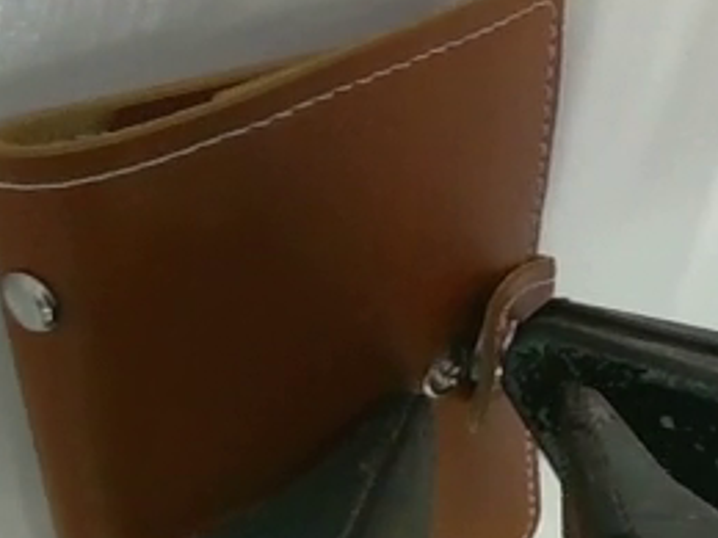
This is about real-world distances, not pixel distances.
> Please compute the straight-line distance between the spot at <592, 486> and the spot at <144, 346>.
The Euclidean distance from the spot at <592, 486> to the spot at <144, 346> measures 4.7 centimeters.
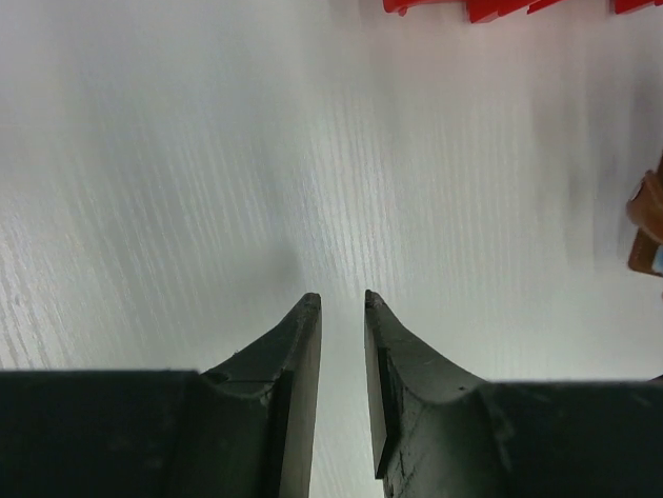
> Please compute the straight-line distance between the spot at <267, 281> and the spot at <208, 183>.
The Euclidean distance from the spot at <267, 281> to the spot at <208, 183> measures 4.7 centimeters.
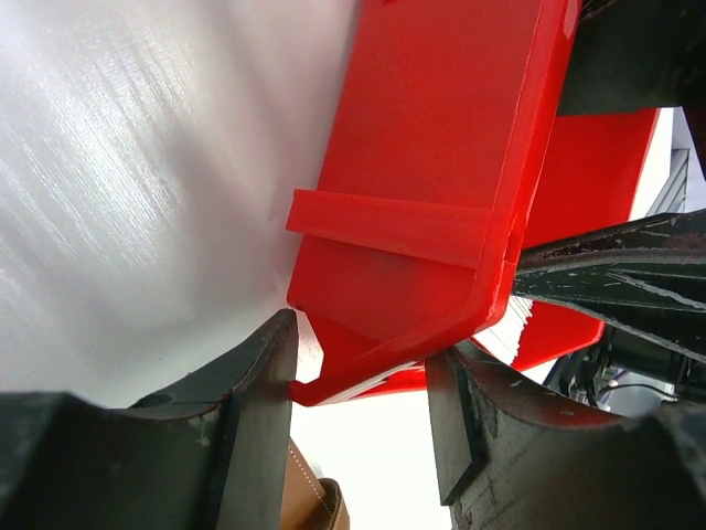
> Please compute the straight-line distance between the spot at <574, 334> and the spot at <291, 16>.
The Euclidean distance from the spot at <574, 334> to the spot at <291, 16> measures 16.9 centimeters.
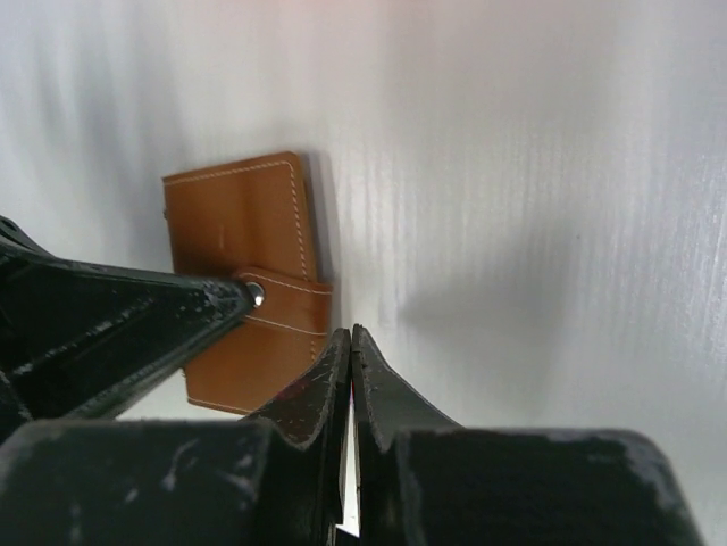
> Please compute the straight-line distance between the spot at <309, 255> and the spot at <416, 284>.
The Euclidean distance from the spot at <309, 255> to the spot at <416, 284> measures 4.2 centimeters.
